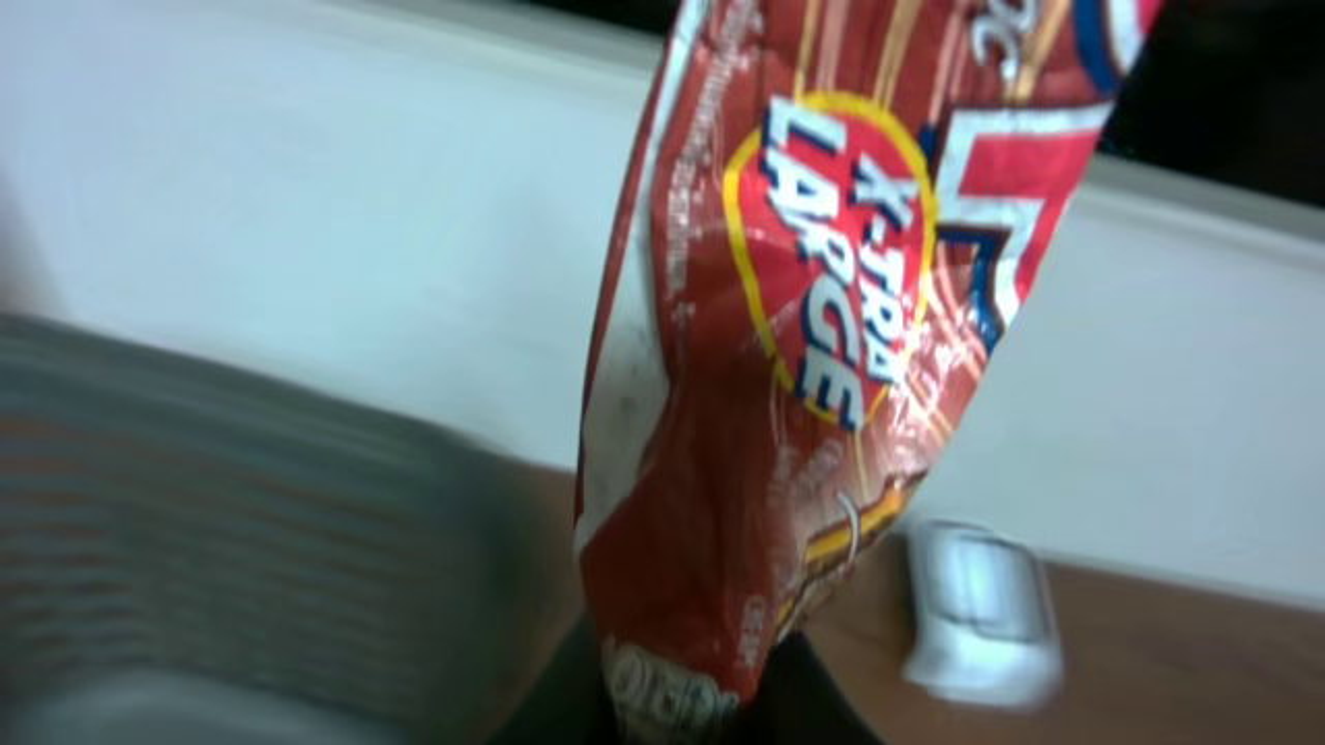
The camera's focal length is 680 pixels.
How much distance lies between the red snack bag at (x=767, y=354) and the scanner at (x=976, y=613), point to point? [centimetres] 54.1
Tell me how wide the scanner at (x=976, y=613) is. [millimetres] 108
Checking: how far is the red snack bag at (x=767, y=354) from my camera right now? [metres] 0.070
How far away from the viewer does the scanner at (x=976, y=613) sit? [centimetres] 52.2
